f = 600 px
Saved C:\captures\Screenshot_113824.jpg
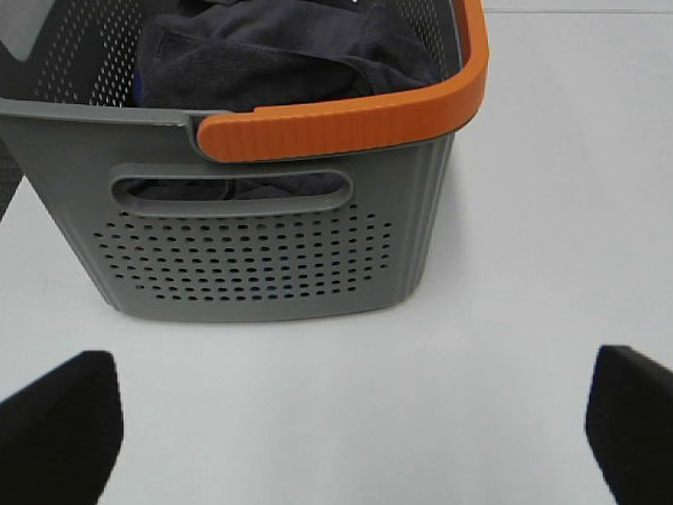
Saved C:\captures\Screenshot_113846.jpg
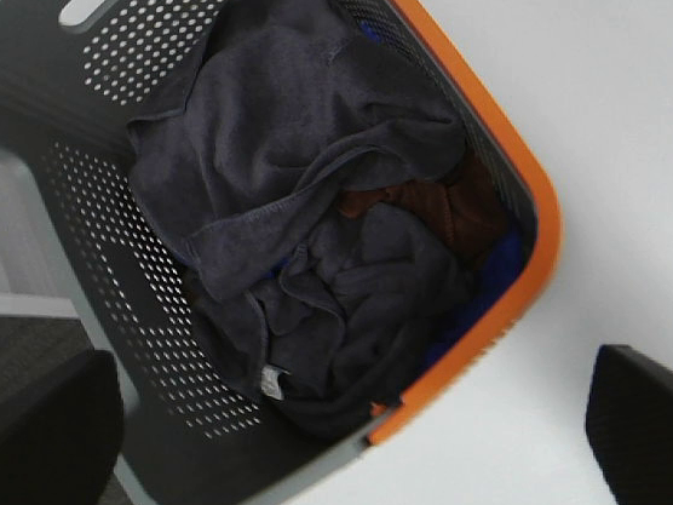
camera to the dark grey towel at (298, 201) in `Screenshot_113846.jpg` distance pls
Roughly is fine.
around 0.37 m

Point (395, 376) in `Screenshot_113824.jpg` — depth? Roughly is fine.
around 0.39 m

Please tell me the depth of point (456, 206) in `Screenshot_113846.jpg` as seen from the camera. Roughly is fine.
around 0.39 m

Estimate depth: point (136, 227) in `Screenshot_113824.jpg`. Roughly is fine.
around 0.33 m

